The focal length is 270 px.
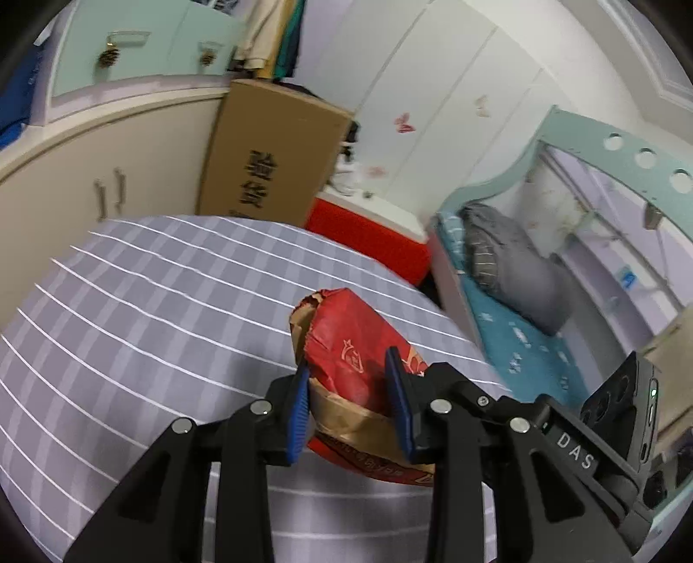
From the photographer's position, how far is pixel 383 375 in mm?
113

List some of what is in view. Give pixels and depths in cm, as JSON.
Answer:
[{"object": "red paper bag", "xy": [355, 346], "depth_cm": 11.7}, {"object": "grey checked tablecloth", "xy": [151, 303], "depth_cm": 18.3}]

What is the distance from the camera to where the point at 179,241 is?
0.800 feet

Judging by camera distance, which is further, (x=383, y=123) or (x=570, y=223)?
(x=570, y=223)

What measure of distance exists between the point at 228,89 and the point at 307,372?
1070 millimetres

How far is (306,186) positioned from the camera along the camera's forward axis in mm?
896

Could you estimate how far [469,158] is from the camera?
1.410 meters

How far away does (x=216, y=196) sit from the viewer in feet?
2.965

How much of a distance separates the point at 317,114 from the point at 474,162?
1.173 metres

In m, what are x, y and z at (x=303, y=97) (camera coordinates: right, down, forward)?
(-0.153, -0.637, 0.708)

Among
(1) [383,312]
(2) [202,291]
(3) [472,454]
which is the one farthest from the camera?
(1) [383,312]

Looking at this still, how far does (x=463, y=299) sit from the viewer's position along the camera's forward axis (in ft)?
3.816

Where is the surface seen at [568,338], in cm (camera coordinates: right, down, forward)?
(166.6, 37.4, 149.2)

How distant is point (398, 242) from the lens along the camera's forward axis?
4.722 feet

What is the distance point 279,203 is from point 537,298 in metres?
1.383

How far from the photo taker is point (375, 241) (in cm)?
144.1

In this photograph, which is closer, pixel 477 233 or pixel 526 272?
pixel 526 272

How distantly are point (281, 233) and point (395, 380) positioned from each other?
285 mm
